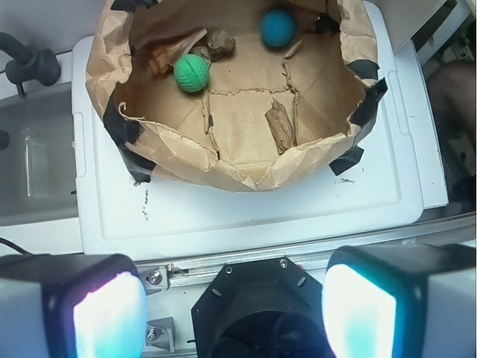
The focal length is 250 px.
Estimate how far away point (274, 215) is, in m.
0.285
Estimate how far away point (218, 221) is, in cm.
28.7
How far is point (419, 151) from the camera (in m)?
0.288
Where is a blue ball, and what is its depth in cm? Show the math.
Pixel: (279, 22)
Endpoints: (261, 28), (294, 28)
Apparent size = 294 − 261 = 33 px
Physical size ≈ 3.7 cm
Distance = focal length × physical size ÷ apparent size = 250 × 3.7 ÷ 33 = 28.0 cm
